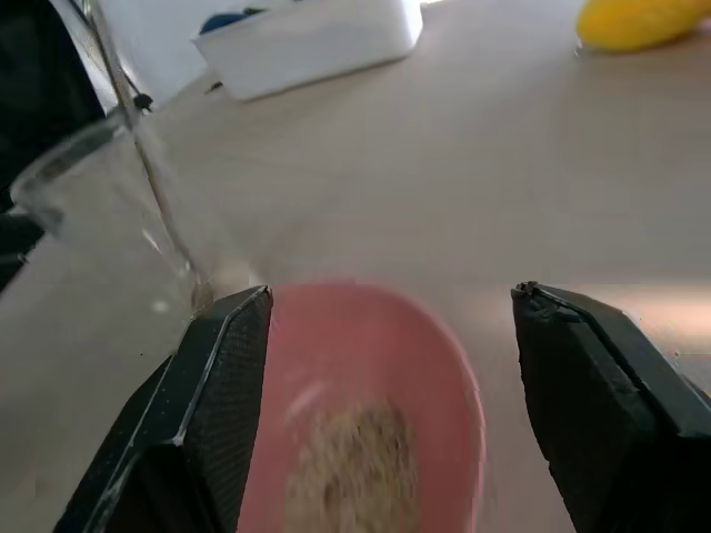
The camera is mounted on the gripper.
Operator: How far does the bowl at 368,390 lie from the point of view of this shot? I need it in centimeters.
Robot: It's 16.8 cm away.
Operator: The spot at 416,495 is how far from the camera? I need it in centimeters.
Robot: 13.6 cm.
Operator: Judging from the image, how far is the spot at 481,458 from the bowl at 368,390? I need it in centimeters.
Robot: Roughly 5.5 cm in a straight line.
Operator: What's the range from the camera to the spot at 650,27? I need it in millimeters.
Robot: 259 mm.
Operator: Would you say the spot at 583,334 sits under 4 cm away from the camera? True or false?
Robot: False
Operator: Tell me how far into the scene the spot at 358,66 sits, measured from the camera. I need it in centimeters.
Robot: 45.7 cm.
